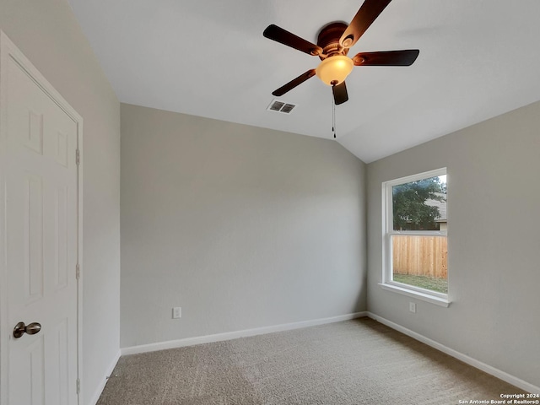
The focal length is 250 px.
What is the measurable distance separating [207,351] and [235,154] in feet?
7.32

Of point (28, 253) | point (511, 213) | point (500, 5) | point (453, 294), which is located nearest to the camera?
point (28, 253)

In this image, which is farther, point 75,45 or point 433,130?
point 433,130

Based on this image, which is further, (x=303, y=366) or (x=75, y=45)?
(x=303, y=366)

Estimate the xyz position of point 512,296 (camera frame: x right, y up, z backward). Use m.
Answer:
(2.08, -0.81, -2.18)

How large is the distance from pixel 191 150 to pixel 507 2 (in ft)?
9.11

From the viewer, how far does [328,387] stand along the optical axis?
214 cm

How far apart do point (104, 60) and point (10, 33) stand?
1163mm

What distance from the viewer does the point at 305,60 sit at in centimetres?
204

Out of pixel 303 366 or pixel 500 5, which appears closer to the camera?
pixel 500 5

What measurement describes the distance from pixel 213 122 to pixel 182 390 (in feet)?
8.80

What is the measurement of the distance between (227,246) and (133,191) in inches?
46.8

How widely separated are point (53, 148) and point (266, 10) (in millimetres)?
1478

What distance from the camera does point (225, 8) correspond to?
5.18 feet

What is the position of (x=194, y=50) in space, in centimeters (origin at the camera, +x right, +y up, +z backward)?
(-57, 115, -193)

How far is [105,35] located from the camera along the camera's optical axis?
1.79 meters

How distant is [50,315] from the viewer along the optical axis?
1.31 metres

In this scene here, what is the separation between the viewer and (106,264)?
221 cm

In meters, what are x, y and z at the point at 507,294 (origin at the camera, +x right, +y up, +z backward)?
(2.07, -0.80, -2.21)

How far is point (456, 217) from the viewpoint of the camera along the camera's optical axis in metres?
2.64

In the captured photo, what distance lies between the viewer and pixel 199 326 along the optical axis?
290cm

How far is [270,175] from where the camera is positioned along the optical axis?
10.8 feet

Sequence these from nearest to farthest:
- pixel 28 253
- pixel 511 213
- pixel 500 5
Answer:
pixel 28 253 → pixel 500 5 → pixel 511 213
